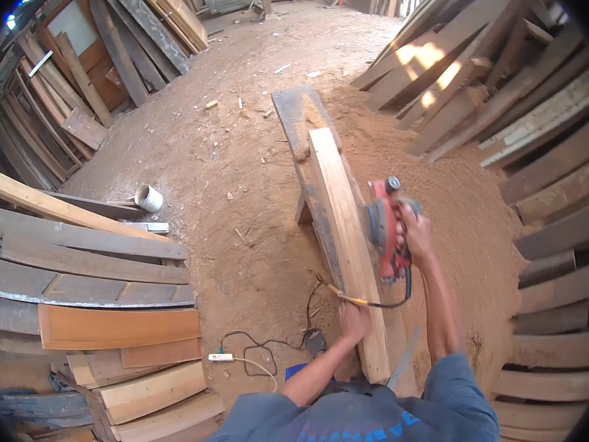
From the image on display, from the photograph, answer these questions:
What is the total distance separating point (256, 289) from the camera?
4.522 feet

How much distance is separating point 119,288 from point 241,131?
146.9cm

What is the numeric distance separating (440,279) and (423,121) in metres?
1.085

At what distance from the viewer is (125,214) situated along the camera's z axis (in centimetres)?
142.7

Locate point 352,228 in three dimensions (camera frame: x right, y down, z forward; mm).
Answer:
(161, 22, 624)

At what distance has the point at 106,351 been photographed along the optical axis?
642 millimetres

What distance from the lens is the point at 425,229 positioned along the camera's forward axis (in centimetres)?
42.0

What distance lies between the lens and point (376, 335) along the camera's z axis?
0.530m

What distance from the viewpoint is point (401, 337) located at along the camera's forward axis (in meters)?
0.636

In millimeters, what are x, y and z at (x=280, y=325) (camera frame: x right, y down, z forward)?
(-85, 642, 1288)

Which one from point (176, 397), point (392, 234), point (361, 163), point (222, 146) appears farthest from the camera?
point (222, 146)

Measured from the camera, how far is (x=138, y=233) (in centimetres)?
118.6

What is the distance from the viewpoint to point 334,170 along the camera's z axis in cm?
66.6

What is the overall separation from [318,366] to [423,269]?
1.020 feet

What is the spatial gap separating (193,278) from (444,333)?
4.772 feet

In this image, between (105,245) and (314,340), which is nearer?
(105,245)

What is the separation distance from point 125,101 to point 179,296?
2633 mm

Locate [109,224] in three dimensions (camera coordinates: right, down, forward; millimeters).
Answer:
(-1020, 14, 947)

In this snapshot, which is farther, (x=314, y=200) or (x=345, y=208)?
(x=314, y=200)

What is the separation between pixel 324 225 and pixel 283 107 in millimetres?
506

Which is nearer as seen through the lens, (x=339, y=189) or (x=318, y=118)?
(x=339, y=189)

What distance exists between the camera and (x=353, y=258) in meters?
0.604

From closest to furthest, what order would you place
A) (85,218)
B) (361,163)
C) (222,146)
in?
1. (85,218)
2. (361,163)
3. (222,146)
